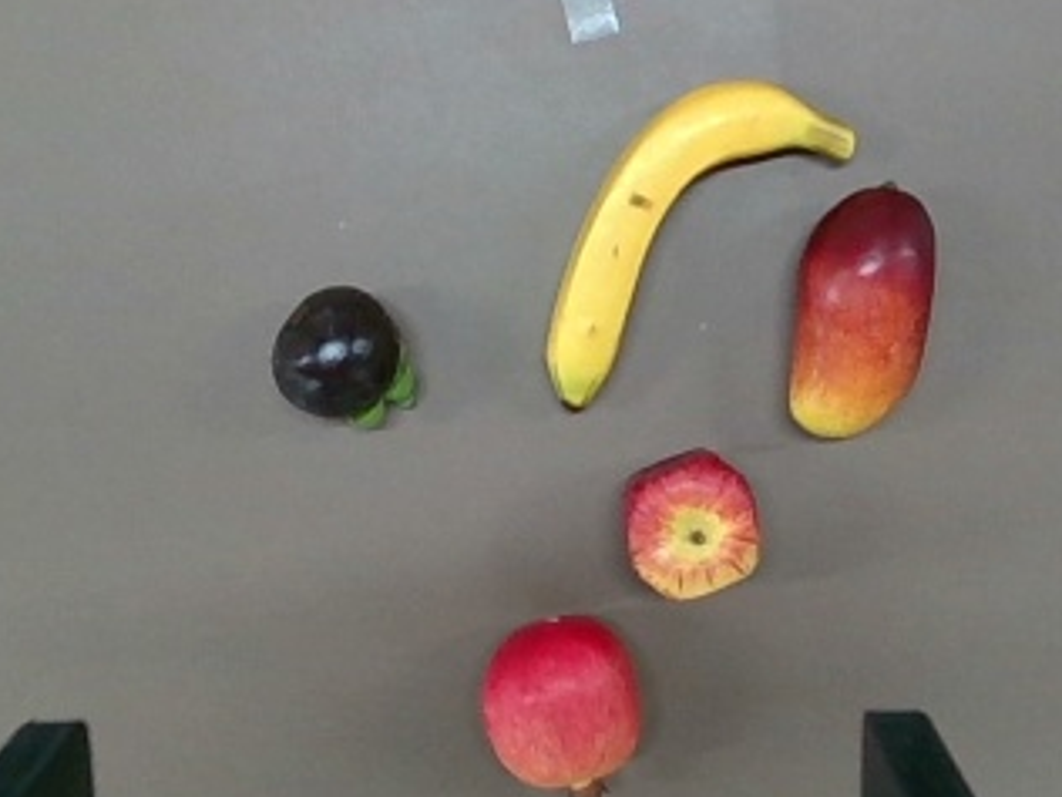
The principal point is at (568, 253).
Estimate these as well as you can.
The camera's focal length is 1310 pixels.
(1) Give the position of the pomegranate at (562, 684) in the camera frame (x right, y down, z forward), in inches.
Solution: (-0.1, 7.8, 23.6)
(2) Relative to the camera, where is the banana? Axes are x right, y down, z forward; units are inches.
Solution: (3.0, -2.4, 24.5)
